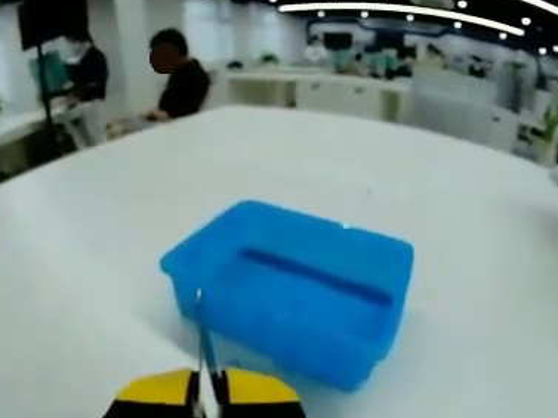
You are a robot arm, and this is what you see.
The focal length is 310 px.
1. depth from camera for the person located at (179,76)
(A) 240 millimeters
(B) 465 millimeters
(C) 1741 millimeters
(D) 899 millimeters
C
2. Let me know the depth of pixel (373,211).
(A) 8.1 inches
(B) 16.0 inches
B
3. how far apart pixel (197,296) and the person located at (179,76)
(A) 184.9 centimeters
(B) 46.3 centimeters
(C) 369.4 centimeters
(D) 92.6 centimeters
A
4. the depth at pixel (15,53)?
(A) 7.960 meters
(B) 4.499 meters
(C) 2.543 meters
C
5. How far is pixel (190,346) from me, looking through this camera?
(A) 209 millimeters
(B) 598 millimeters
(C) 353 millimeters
A
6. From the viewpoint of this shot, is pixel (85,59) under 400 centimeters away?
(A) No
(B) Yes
B
